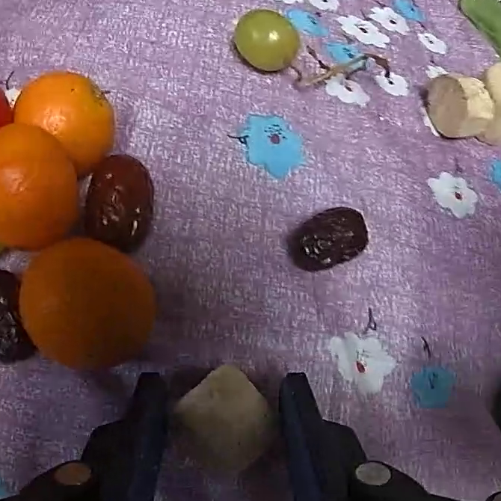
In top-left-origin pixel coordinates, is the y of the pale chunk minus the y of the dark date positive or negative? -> positive
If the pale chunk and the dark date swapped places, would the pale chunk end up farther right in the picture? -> no
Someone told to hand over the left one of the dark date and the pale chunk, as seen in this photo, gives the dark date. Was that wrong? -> no
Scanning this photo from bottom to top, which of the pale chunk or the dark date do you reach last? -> the dark date
